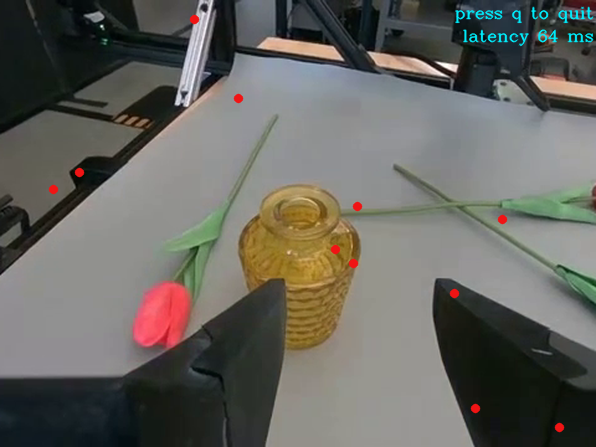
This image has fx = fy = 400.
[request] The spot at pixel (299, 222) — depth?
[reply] 0.224m.
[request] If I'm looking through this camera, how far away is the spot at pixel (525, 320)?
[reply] 0.076m.
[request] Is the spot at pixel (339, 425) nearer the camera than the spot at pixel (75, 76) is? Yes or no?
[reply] Yes.
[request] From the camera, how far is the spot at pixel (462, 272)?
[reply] 0.320m.
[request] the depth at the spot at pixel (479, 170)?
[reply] 0.426m.
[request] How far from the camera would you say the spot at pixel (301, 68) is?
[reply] 0.603m.
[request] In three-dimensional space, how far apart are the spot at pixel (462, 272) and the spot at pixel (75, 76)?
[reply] 2.670m.
